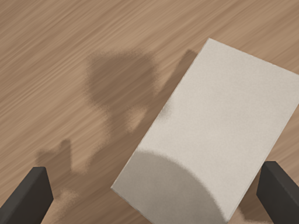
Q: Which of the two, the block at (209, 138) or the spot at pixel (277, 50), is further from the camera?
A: the spot at pixel (277, 50)
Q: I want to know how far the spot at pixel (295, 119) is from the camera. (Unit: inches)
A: 4.9 inches
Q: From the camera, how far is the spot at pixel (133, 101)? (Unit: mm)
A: 153 millimetres
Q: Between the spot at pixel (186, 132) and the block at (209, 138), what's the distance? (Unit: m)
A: 0.010 metres
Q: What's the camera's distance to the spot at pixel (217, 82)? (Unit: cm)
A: 10.3 centimetres
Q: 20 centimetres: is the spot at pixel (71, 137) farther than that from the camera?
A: no
